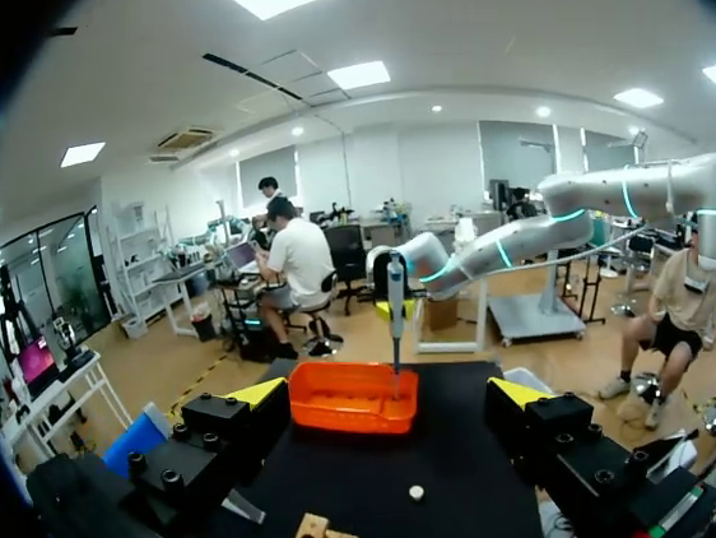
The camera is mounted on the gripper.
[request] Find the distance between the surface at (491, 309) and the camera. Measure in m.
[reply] Roughly 2.267m.
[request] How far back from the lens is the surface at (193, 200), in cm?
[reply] Roughly 479.4cm.
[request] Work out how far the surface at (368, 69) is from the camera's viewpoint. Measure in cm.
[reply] Roughly 228.1cm.
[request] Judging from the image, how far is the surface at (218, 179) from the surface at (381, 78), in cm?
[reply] Roughly 456.3cm.
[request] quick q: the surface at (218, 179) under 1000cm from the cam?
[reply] Yes.
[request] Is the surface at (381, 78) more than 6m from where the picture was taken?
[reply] No.
